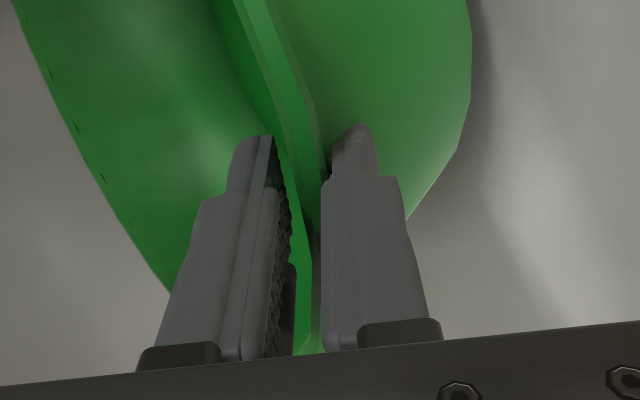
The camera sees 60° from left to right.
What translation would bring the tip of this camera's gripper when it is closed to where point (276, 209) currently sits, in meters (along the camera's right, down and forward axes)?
(-0.007, 0.009, -0.035)

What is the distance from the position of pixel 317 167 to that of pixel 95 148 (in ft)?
0.797

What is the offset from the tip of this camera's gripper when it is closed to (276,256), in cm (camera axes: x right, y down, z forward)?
(-0.7, 2.0, -2.9)

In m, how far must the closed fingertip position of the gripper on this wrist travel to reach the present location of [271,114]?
0.185

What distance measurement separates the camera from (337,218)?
0.109 metres

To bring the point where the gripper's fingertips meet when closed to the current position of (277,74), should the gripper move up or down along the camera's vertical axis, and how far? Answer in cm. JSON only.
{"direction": "up", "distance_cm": 1.9}

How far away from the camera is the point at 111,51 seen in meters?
0.319

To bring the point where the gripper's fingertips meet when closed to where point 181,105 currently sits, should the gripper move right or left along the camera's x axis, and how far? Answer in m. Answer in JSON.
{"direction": "left", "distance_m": 0.082}

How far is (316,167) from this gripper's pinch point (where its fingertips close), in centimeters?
2.9

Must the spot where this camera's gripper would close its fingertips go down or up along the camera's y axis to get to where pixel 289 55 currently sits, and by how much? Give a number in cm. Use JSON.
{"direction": "up", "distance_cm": 2.3}

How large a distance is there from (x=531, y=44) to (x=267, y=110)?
167 mm

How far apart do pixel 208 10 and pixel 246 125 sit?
0.071 metres

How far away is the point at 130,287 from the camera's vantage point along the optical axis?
413mm

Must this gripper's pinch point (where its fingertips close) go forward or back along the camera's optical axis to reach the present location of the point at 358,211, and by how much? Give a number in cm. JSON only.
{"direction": "back", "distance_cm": 4.5}

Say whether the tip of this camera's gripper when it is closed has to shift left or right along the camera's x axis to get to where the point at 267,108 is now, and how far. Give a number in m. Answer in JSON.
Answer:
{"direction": "left", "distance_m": 0.029}

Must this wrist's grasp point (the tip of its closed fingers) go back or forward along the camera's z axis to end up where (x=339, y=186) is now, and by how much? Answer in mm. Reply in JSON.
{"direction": "back", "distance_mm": 35}

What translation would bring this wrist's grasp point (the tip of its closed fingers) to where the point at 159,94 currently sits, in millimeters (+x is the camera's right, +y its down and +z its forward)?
(-95, -57, 181)

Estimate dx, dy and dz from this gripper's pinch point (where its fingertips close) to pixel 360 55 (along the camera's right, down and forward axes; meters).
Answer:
(0.013, -0.030, -0.010)

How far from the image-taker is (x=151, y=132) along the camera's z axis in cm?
33.4

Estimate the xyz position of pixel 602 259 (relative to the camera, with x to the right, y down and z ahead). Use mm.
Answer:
(120, 25, 234)
